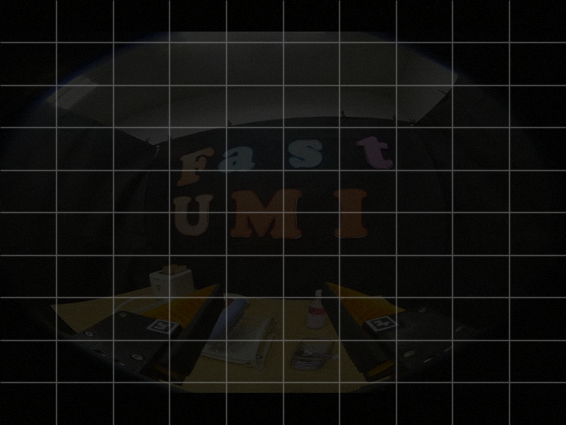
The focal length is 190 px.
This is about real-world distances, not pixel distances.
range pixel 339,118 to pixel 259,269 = 97.6 centimeters
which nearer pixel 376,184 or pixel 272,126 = Pixel 376,184
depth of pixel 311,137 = 90.4 centimeters
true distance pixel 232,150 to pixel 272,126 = 26.1 centimeters
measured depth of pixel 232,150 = 95.5 centimeters
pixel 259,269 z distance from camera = 84.0 centimeters
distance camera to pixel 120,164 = 83.0 centimeters
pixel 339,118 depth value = 90.0 centimeters
